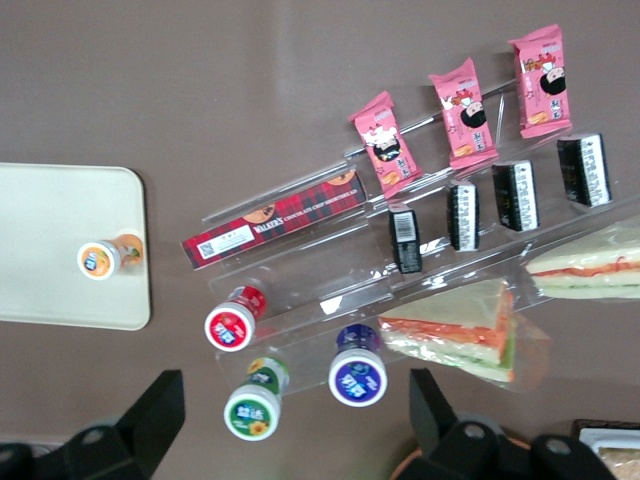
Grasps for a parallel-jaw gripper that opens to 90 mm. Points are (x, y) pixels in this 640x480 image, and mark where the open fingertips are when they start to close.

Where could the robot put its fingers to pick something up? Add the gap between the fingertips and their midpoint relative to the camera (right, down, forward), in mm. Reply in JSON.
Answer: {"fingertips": [[100, 232], [121, 279]], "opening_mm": 74, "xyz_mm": [-314, 23, 563]}

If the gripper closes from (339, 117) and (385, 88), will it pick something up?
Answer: No

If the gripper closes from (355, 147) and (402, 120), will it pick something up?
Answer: Yes

